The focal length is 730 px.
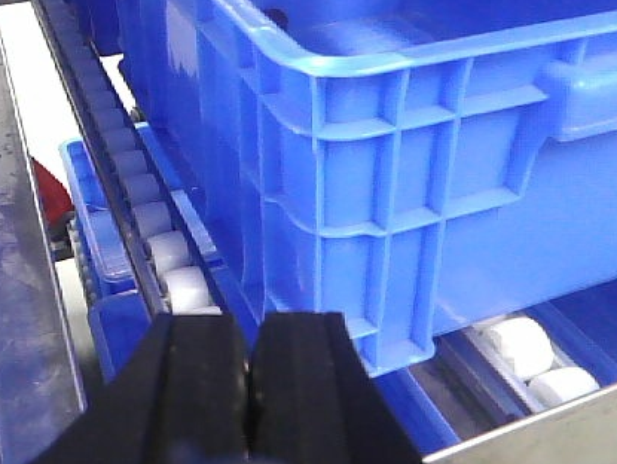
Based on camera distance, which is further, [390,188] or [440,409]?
[440,409]

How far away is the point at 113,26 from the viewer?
0.634m

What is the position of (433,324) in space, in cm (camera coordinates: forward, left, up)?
(36.8, -5.9, -4.4)

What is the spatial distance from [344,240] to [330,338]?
0.684 feet

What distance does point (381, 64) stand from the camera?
26.2 centimetres

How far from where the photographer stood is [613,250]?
1.273ft

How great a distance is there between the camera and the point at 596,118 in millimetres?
301

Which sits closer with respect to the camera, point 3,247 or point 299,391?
point 299,391

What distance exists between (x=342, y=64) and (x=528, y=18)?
0.378 m

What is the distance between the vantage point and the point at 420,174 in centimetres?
30.8

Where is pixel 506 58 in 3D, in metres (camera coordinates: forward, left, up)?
(0.285, -0.075, 0.066)

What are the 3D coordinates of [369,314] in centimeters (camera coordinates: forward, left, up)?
(34.6, -2.7, -3.7)

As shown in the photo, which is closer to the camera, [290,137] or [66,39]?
[290,137]

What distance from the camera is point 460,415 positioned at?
0.392m

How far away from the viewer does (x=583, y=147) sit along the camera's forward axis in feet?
1.096

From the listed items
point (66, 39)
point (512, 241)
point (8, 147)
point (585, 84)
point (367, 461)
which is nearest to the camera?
point (367, 461)

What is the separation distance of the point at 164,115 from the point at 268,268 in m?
0.196

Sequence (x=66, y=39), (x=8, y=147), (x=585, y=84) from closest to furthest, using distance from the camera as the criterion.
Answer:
(x=585, y=84) → (x=8, y=147) → (x=66, y=39)

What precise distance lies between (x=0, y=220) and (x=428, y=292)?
252 millimetres

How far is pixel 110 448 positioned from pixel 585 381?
1.096 ft

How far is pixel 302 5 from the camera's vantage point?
700mm

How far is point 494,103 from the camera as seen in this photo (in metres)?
0.293

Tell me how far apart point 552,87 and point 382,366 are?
0.144 metres
